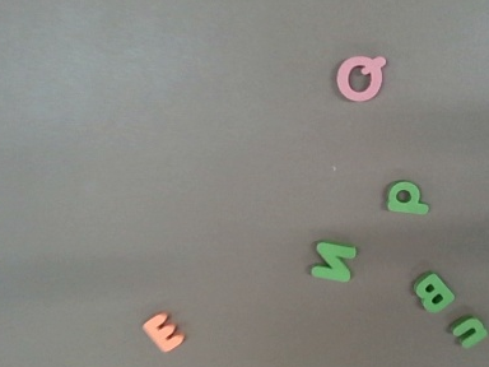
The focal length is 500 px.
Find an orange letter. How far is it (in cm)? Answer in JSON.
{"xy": [163, 333], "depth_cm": 41.5}
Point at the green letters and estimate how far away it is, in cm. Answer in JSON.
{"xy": [335, 260], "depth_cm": 40.2}
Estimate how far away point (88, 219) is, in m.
0.396
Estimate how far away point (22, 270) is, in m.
0.406
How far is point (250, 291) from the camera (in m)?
0.415
